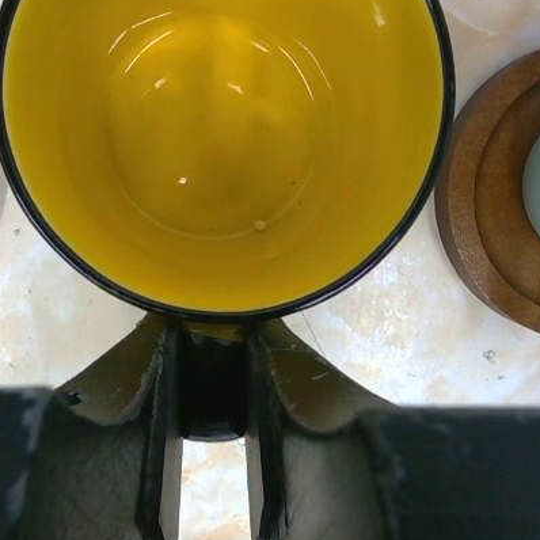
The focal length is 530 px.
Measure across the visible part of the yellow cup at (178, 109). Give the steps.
Real span ≈ 8.5 cm
Opposite edges: (6, 109), (440, 109)
Span in pixels = 440 - 6 = 434 px
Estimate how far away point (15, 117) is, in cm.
10.3
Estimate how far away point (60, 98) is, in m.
0.121
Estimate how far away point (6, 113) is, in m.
0.100
